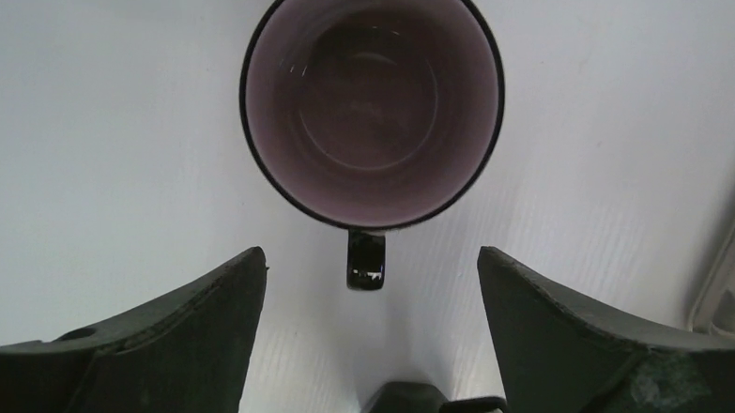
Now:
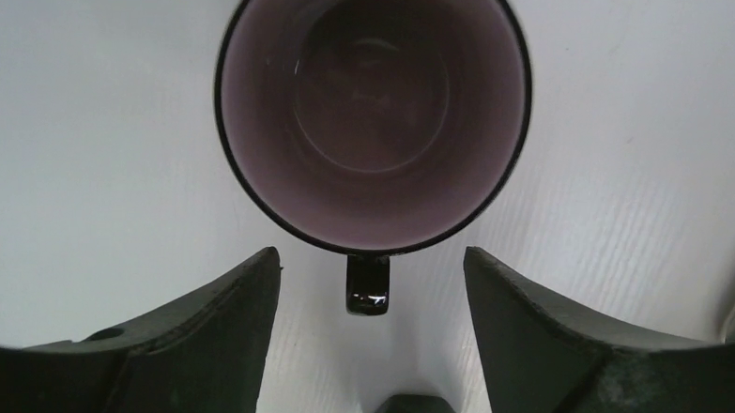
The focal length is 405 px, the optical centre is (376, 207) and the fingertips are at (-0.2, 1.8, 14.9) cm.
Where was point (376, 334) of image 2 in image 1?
[372, 324]
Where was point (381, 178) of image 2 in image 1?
[377, 175]
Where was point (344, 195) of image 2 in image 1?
[345, 187]
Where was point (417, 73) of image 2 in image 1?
[409, 83]
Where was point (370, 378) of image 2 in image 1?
[365, 366]
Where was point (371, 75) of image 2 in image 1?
[368, 84]
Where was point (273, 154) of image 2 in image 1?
[284, 147]
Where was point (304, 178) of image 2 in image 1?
[309, 172]
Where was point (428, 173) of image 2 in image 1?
[419, 168]
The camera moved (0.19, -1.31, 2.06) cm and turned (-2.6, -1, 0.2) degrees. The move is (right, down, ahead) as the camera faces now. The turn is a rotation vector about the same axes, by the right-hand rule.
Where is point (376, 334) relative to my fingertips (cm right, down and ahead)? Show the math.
In image 1: (372, 324)
Lens distortion: small
With the camera's turn undone = (372, 324) rotated by (2.6, 1, -0.2) degrees = (379, 304)
Shift in y = 304 - 334 = -30 px
Pixels from centre = 304 - 207 = 97 px
Depth = (focal length × move down - pixels from centre × move ahead) / shift = (405 × (-1.31) - 97 × 2.06) / (-30) = (-530.55 - 199.82) / (-30) = -730.37 / (-30) = 24.3 cm
Right of the camera = (x - centre x) × depth / focal length = (376 - 376) × 24.3 / 405 = 0.0 cm
Down from the camera = (y - centre y) × depth / focal length = (334 - 207) × 24.3 / 405 = 7.6 cm
Offset = (right, down, depth) - fingertips = (0.0, 7.6, 24.3) - (-0.2, 1.8, 14.9) = (0.2, 5.8, 9.4) cm
Would closing now pinch that exact spot? no
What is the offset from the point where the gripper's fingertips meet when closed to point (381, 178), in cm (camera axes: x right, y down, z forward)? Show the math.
In image 1: (377, 175)
Lens distortion: small
With the camera's turn undone = (377, 175) rotated by (2.6, 1, -0.2) degrees = (384, 156)
Shift in y = 156 - 178 = -22 px
Pixels from centre = 156 - 207 = -51 px
Depth = (focal length × move down - pixels from centre × move ahead) / shift = (405 × (-1.31) - (-51) × 2.06) / (-22) = (-530.55 - (-105.06)) / (-22) = -425.49 / (-22) = 19.3 cm
Right of the camera = (x - centre x) × depth / focal length = (381 - 376) × 19.3 / 405 = 0.2 cm
Down from the camera = (y - centre y) × depth / focal length = (178 - 207) × 19.3 / 405 = -1.4 cm
Offset = (right, down, depth) - fingertips = (0.2, -1.4, 19.3) - (-0.2, 1.8, 14.9) = (0.4, -3.2, 4.4) cm
Would closing now pinch that exact spot? no
